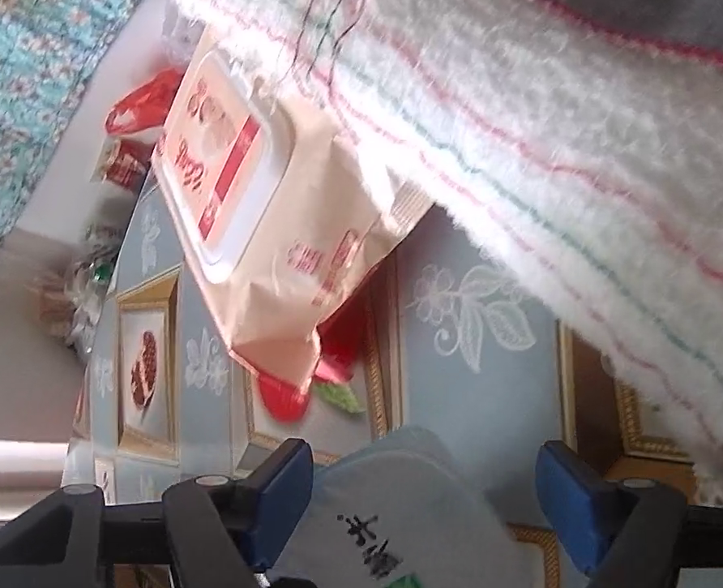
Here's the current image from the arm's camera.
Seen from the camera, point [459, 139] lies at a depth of 6.2 in.
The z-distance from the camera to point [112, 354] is 19.6 in.
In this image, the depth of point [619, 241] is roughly 4.6 in.
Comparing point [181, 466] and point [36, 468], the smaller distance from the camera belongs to point [181, 466].
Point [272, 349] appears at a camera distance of 9.7 in.
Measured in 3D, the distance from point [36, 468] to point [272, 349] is 62.4 in.
